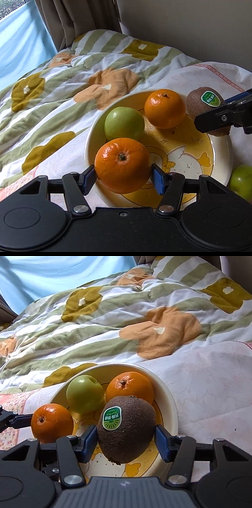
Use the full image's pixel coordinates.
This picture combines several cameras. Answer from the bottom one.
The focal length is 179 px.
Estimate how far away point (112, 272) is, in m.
1.19
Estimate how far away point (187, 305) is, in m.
0.59
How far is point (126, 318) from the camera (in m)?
0.68
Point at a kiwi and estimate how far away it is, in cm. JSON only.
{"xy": [127, 428], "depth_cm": 12.4}
